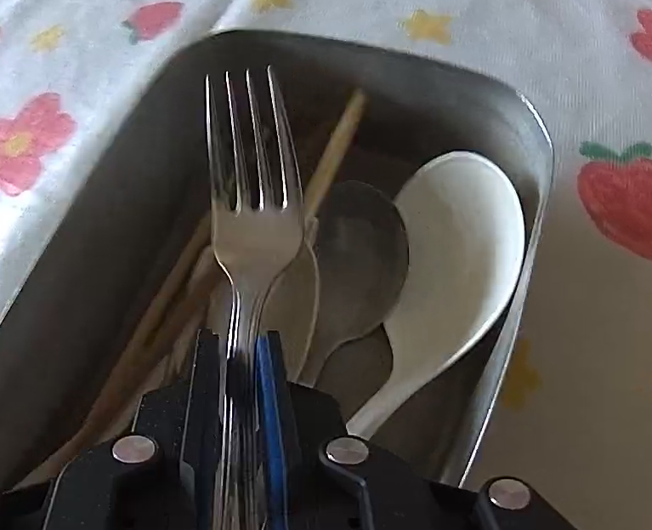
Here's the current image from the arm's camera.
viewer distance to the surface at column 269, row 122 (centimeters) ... 16.1
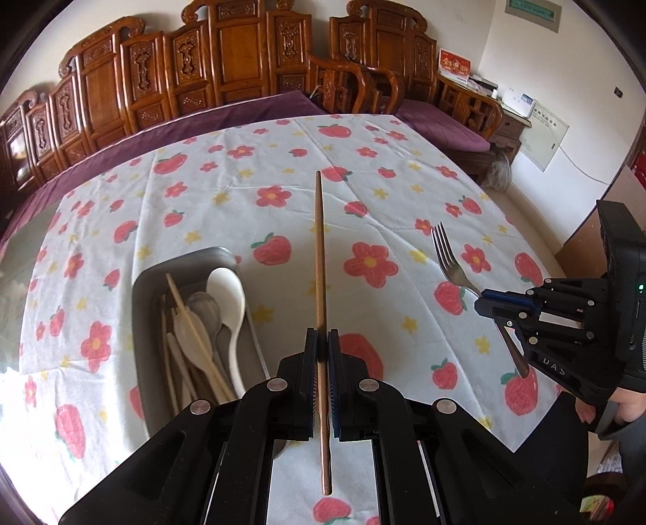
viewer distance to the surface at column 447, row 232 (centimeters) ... 36.5
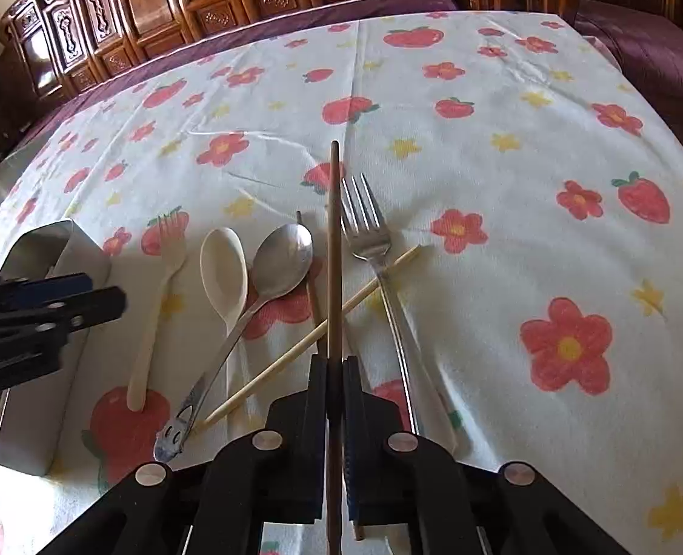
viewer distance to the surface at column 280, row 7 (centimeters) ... 97.2
